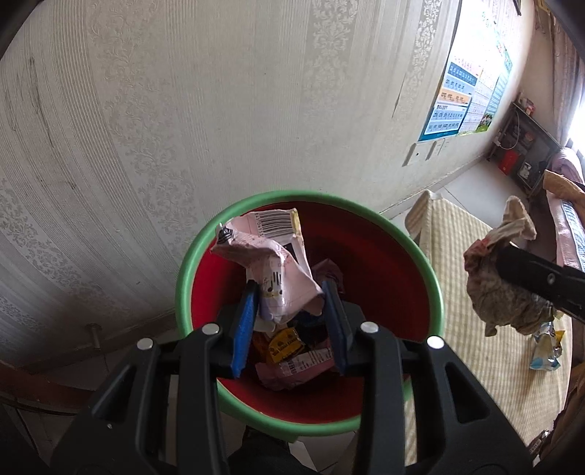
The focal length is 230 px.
Estimate the distance from the camera to the surface at <391, 289>. A rough figure will do. Don't use digits.
Two hundred forty-eight millimetres
The surface at <409, 138> vs the surface at <424, 266>: how much deeper into the scene is the first? A rough figure will do. Don't use digits.
Three hundred thirty-six millimetres
Find the distance between the surface at <179, 292> and the surface at <196, 306>. A rough figure will do. Don't use digits.
Twenty-five millimetres
How far from the camera would you say the surface at <179, 292> is? A rough figure will do. Don't use digits.
One hundred sixty-four millimetres
What's the camera depth reading for the surface at <174, 94>? A rough figure will do. Don't use digits.
One hundred ninety-four millimetres
Tell me the distance from the viewpoint to the surface at <212, 211>. A rough figure will do. Don't use digits.
Three hundred sixty-three millimetres
